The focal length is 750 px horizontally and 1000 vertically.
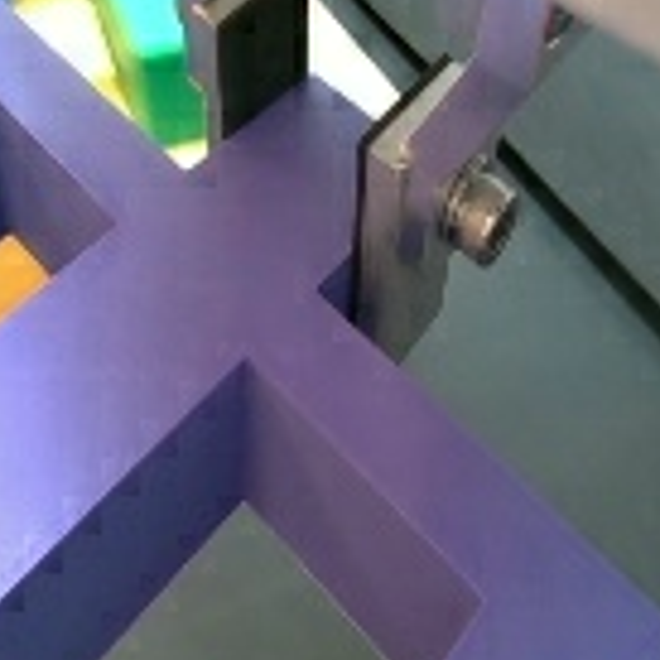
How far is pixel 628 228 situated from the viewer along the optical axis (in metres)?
0.308

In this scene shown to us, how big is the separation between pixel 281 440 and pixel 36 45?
0.085 meters

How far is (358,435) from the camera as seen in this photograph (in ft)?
0.367

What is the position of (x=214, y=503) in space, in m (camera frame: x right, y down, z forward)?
(-0.020, 0.023, 0.129)

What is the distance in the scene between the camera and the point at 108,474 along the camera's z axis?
0.346ft

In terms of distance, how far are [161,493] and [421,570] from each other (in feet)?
0.133

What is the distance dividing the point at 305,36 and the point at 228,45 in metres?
0.020

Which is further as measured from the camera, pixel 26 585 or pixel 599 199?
pixel 599 199

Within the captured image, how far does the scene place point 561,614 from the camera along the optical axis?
102 mm

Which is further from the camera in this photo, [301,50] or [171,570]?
[301,50]

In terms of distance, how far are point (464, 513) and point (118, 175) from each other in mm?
76

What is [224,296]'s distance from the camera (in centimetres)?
12.3

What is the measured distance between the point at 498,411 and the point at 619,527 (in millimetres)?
50

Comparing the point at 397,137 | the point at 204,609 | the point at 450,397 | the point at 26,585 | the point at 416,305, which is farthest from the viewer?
the point at 450,397

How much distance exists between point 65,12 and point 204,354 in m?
0.278

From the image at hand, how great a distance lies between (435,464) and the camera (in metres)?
0.111

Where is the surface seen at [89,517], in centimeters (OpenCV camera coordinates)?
(-3.4, 2.0, 10.3)

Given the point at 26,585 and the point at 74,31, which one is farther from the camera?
the point at 74,31

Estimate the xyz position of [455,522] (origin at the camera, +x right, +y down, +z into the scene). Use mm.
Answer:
(18, 21, 107)

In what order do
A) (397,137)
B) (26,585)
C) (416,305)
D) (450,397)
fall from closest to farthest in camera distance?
(26,585) → (397,137) → (416,305) → (450,397)

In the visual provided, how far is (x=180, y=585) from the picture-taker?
216mm

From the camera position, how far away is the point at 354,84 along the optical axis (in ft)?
0.977

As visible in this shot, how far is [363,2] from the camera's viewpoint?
514 mm
